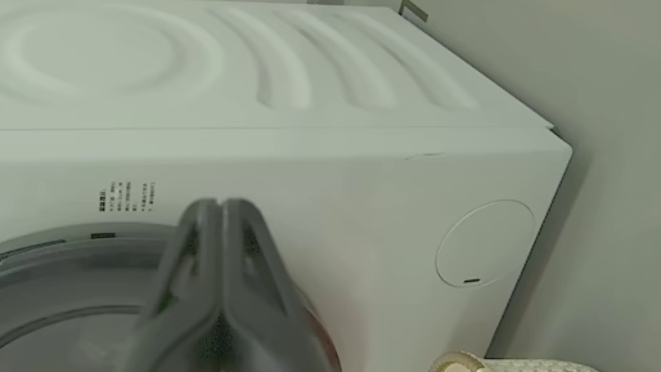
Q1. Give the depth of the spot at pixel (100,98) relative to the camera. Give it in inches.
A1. approx. 22.4 inches

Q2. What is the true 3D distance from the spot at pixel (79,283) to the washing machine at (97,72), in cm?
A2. approx. 23.3 centimeters

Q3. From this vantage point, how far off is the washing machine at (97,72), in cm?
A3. approx. 61.6 centimeters

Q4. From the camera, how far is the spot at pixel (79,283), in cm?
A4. approx. 49.5 centimeters

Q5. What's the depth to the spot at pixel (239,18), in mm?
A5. approx. 851 millimeters

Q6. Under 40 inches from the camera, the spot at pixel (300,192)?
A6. yes

